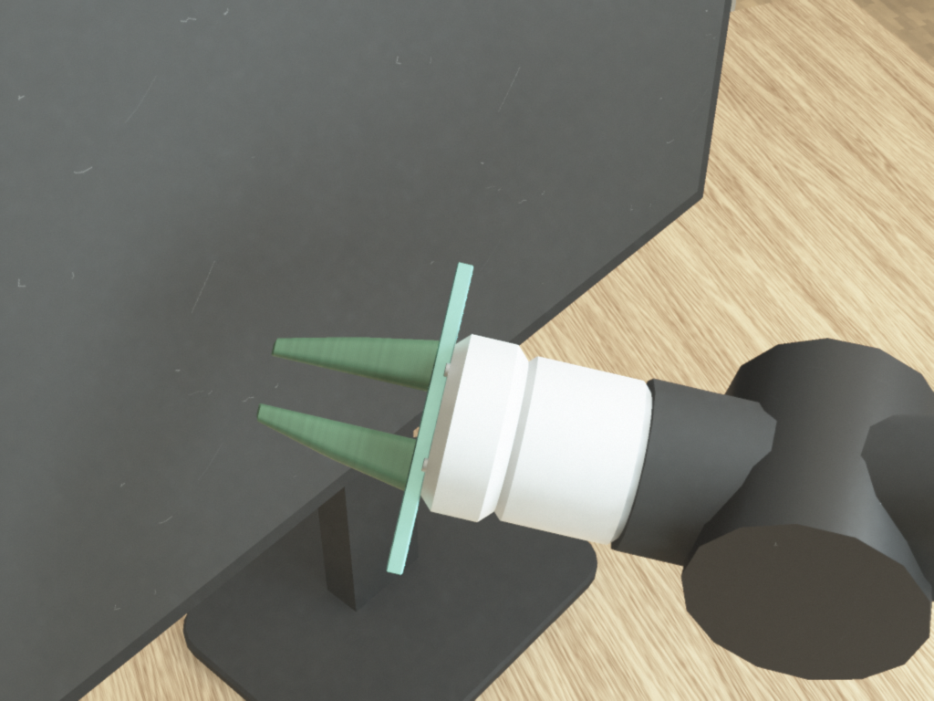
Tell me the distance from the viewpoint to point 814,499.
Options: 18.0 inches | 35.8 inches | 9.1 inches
18.0 inches

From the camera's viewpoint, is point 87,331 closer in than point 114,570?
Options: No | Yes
Yes

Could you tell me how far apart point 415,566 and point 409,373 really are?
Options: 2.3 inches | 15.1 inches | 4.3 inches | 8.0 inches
15.1 inches

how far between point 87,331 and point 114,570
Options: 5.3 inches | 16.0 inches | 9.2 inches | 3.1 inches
5.3 inches

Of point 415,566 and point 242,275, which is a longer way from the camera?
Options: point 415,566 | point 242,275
point 415,566

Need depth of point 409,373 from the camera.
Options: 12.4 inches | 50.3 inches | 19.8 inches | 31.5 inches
19.8 inches

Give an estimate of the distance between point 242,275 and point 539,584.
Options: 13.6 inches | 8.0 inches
13.6 inches

